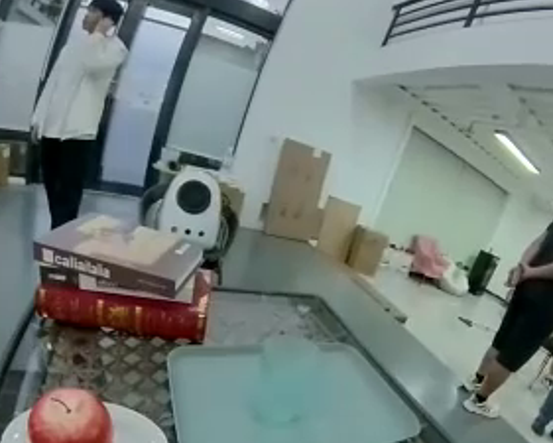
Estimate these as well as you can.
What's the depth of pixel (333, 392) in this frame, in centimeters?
39.8

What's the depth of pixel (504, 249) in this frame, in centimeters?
515.2

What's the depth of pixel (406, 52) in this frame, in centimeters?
326.5

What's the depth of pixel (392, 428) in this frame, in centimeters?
32.7

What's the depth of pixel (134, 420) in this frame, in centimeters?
28.1

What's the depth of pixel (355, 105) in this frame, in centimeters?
422.7

